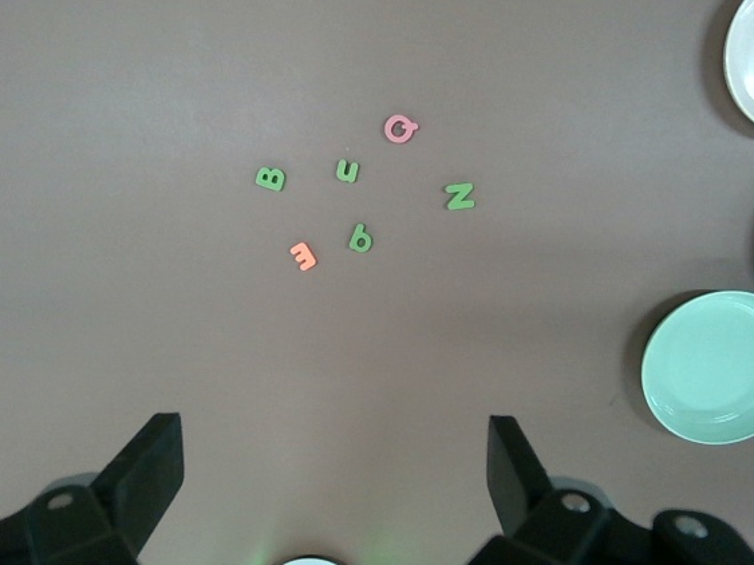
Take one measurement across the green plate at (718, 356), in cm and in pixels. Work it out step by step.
Real span ≈ 19.3 cm
Opposite edges: (716, 292), (716, 443)
Span in pixels = 443 - 292 = 151 px
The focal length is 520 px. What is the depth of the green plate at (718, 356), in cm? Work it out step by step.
Depth = focal length * real span / span in pixels = 520 * 19.3 / 151 = 66.5 cm
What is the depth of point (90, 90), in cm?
61.8
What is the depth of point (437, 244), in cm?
64.0
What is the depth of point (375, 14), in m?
0.60
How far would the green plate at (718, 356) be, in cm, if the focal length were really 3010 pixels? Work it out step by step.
Depth = focal length * real span / span in pixels = 3010 * 19.3 / 151 = 384.7 cm
